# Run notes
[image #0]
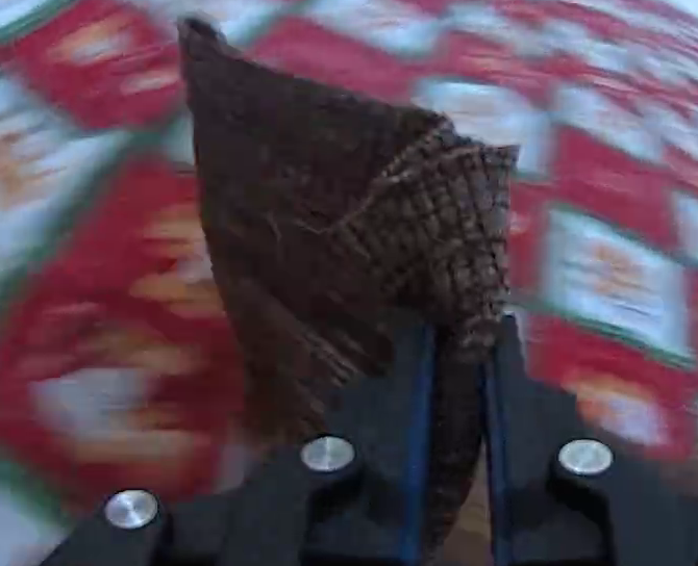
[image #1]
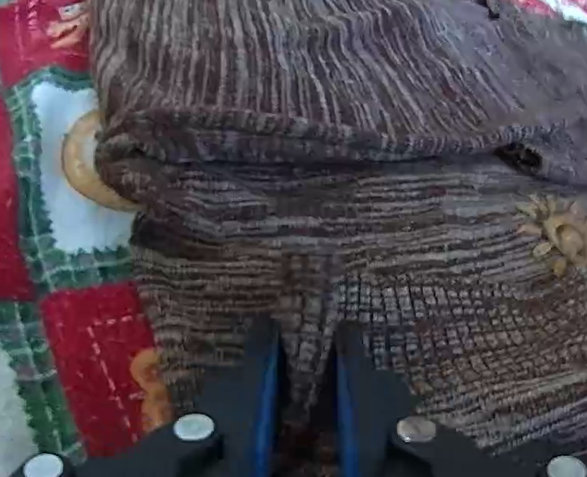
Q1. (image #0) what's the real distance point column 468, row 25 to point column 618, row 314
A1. 12 inches

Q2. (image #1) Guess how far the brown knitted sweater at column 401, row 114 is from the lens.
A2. 8 inches

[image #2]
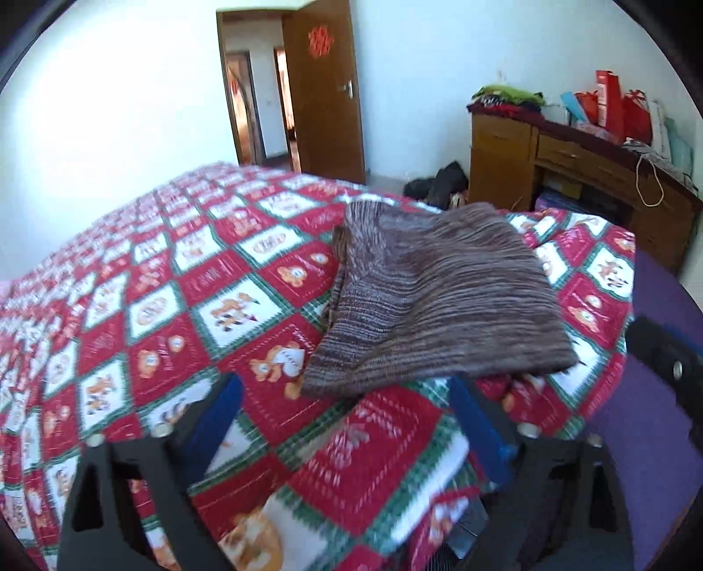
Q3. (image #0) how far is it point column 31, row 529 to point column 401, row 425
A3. 5 inches

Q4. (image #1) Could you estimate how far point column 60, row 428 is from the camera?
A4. 4 inches

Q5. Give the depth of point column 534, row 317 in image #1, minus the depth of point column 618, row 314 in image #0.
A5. -6 inches

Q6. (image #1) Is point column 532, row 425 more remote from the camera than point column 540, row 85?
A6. no

